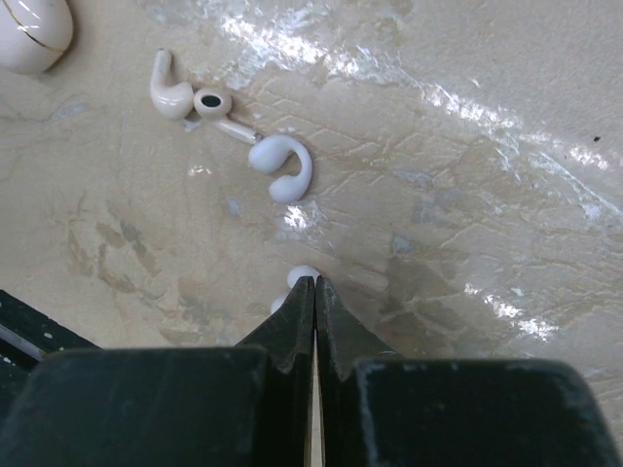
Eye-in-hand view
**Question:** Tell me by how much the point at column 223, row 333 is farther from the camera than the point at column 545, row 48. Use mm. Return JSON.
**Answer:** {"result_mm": 59}

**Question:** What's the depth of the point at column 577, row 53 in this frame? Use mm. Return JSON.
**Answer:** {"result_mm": 126}

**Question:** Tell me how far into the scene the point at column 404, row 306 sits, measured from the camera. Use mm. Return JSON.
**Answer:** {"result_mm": 158}

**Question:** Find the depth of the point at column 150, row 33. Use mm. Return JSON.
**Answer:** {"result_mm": 170}

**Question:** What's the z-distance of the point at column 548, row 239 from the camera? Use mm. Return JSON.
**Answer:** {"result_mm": 138}

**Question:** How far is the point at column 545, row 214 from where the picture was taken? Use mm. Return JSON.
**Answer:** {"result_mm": 137}

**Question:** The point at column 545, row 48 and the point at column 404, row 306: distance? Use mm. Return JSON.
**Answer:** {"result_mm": 106}

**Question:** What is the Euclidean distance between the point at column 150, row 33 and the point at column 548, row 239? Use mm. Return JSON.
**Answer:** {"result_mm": 187}

